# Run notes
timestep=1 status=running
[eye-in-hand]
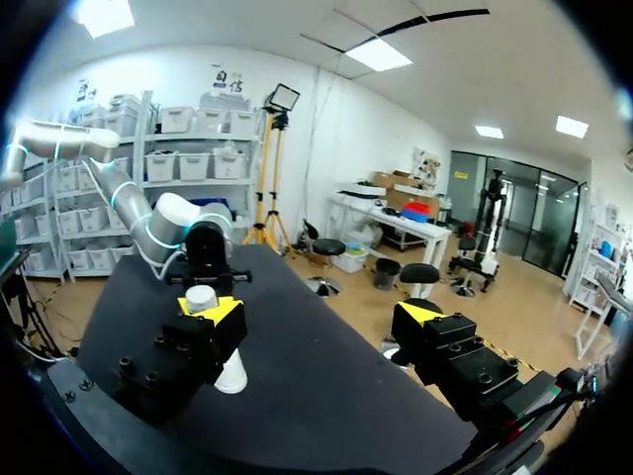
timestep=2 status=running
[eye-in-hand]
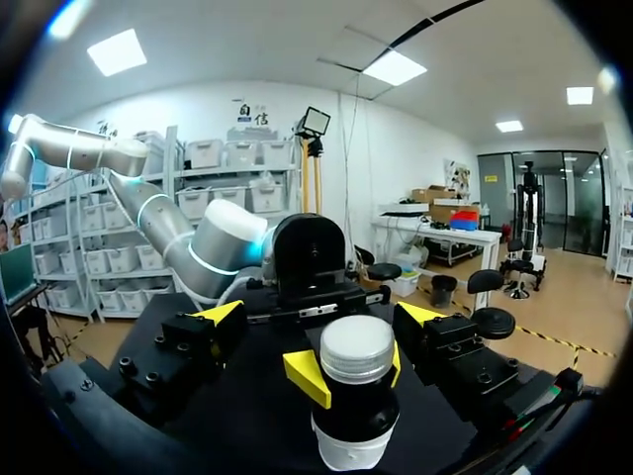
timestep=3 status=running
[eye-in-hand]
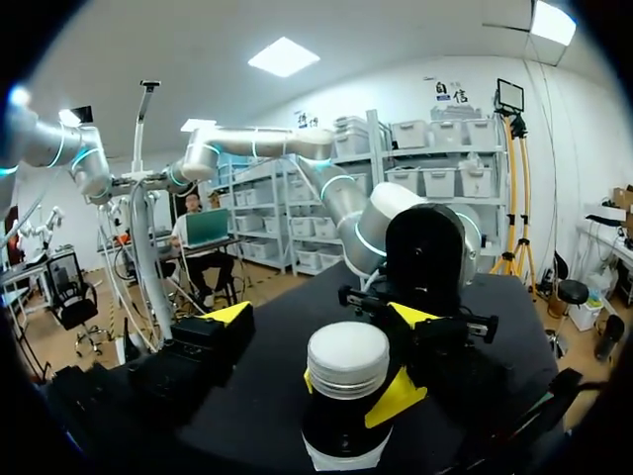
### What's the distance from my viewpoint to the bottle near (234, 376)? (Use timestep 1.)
about 0.24 metres

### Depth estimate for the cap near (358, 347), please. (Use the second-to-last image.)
about 0.09 metres

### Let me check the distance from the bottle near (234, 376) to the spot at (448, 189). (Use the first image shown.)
about 5.80 metres

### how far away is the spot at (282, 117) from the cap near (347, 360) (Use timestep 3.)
about 3.55 metres

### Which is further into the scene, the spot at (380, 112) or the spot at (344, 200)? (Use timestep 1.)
the spot at (380, 112)

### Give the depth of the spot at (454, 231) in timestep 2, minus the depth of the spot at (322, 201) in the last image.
1.09 metres

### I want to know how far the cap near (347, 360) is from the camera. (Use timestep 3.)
about 0.08 metres

